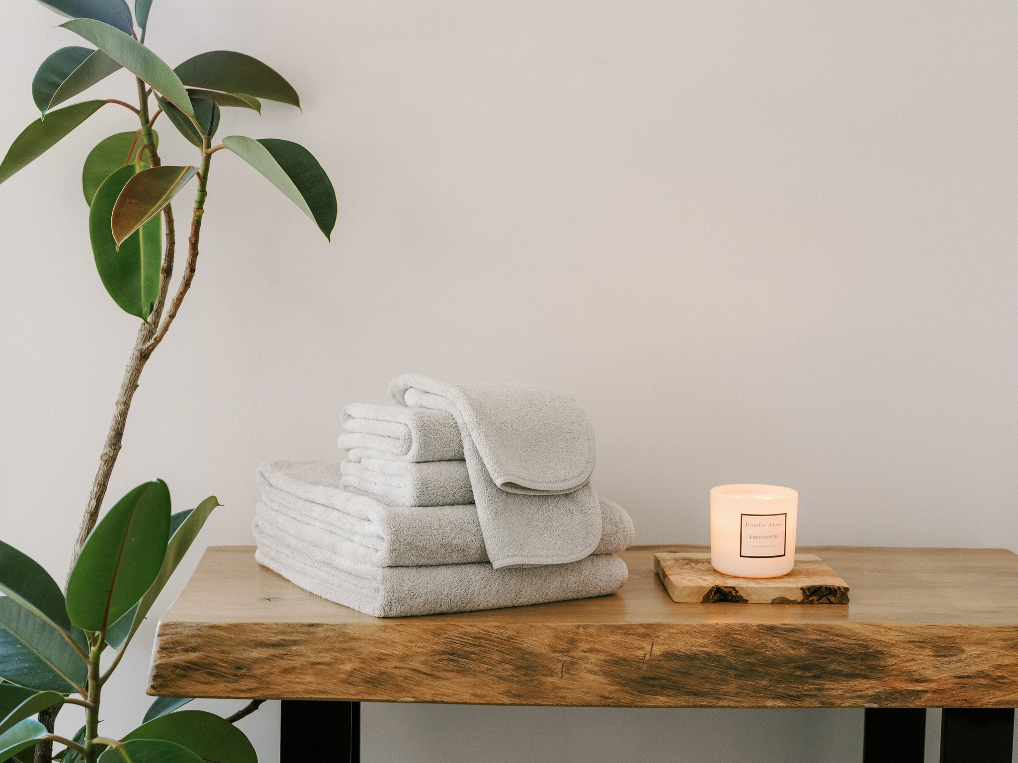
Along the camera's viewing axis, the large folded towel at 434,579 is 3 feet out.
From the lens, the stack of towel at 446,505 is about 3 feet away.
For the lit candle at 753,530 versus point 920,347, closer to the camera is the lit candle at 753,530.
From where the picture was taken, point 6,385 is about 4 feet away.
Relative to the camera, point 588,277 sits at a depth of 4 feet.
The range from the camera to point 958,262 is 4 feet.
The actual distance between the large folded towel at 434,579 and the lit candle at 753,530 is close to 1 foot.
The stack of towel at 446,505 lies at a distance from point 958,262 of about 2 feet.
